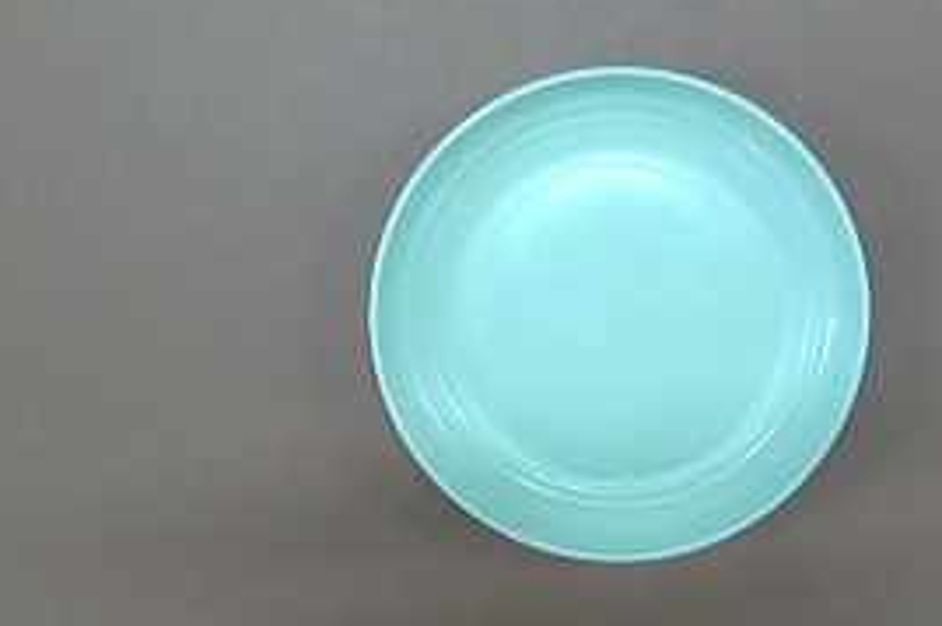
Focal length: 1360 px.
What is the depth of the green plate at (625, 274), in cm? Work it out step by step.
True span ≈ 19.5 cm
Edge pixels: (372, 314), (866, 314)
Apparent span = 866 − 372 = 494 px
Distance = focal length × true span / apparent span = 1360 × 19.5 / 494 = 53.7 cm
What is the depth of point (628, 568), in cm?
57.5
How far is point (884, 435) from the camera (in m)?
0.569
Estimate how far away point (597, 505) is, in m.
0.557
